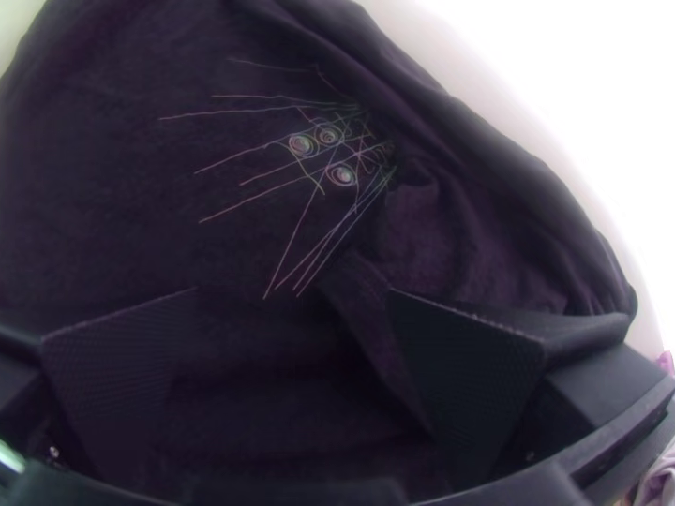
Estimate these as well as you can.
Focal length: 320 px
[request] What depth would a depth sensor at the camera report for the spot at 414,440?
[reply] Roughly 0.12 metres.
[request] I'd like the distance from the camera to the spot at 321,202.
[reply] Roughly 0.17 metres.
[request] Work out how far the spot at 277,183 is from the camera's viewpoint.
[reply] 0.16 metres from the camera.
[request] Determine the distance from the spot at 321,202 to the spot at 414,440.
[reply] They're about 0.13 metres apart.
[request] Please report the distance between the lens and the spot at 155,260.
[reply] 0.13 metres.
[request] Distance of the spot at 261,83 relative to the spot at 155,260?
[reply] roughly 0.13 metres
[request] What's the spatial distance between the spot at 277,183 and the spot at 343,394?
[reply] Around 0.11 metres.
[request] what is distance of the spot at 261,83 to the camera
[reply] Looks like 0.18 metres.
